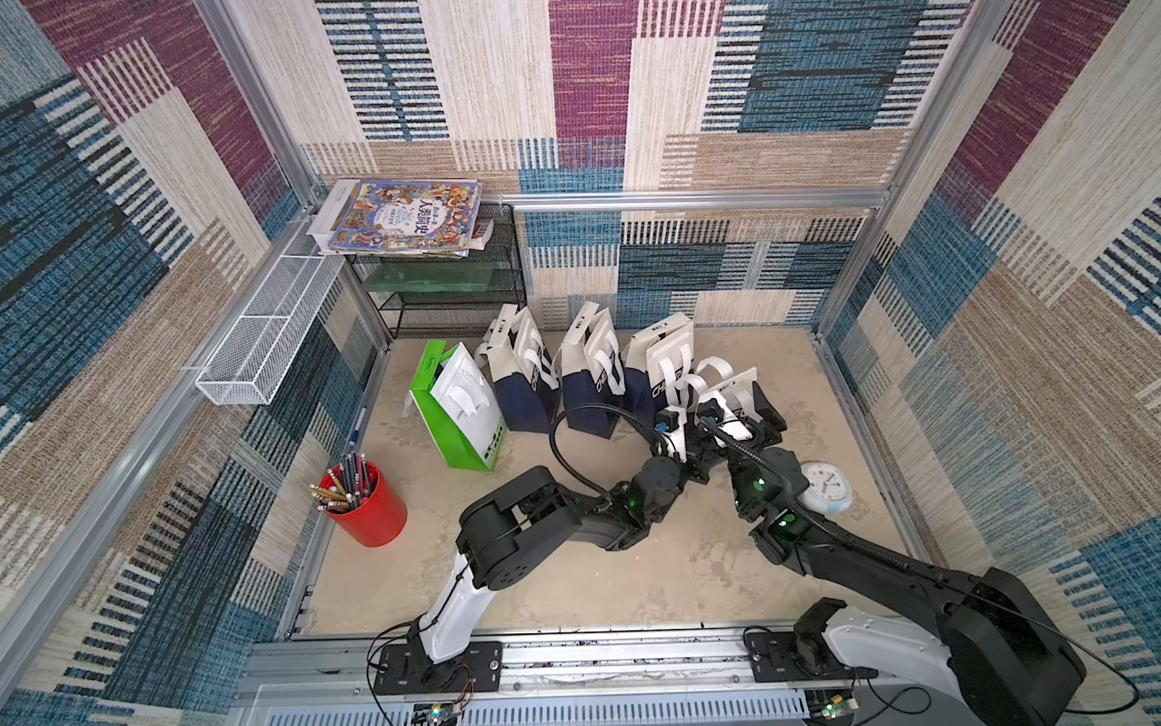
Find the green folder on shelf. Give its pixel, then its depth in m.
(410, 276), 1.003 m
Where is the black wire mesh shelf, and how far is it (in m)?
(412, 296), 1.159 m
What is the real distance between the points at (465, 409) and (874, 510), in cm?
82.4
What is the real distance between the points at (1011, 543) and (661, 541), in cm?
55.5
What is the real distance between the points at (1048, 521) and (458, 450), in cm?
96.8
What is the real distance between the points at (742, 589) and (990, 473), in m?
0.453
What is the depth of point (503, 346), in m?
0.829
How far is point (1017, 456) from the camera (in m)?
0.711
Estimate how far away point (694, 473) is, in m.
0.791
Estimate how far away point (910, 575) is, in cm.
49.0
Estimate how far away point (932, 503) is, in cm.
89.8
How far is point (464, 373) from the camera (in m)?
0.844
